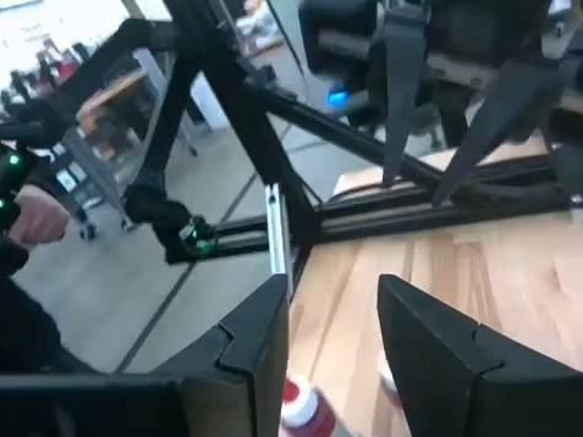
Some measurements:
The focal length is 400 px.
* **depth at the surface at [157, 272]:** 255.7 cm
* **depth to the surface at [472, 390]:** 6.0 cm
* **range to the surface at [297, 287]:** 49.8 cm
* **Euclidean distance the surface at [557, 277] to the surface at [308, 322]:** 24.6 cm
